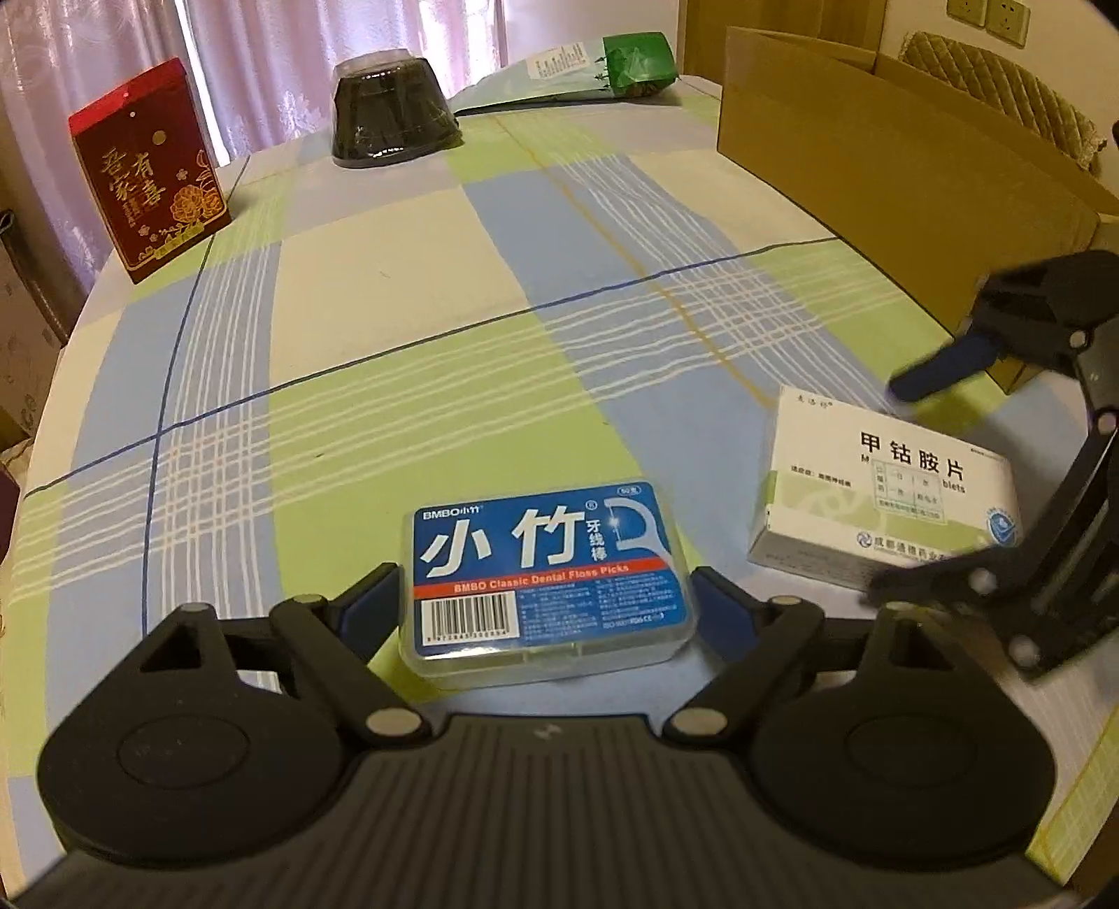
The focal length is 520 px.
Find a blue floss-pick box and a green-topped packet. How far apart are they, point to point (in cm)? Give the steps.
Blue floss-pick box: at (546, 567), depth ≈ 13.3 cm
Green-topped packet: at (595, 70), depth ≈ 47.3 cm
Difference in the image plane ≈ 45.5 cm
Depth difference = 47.3 − 13.3 = 34.0 cm
Distance = √(difference in the image plane² + depth difference²) = √(45.5² + 34.0²) = 56.8 cm
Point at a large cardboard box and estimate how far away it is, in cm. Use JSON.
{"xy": [875, 154], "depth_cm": 24.9}
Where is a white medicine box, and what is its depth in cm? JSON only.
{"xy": [882, 490], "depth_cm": 16.0}
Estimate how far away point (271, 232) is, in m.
0.343
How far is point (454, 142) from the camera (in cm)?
43.0
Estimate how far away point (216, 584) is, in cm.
17.2
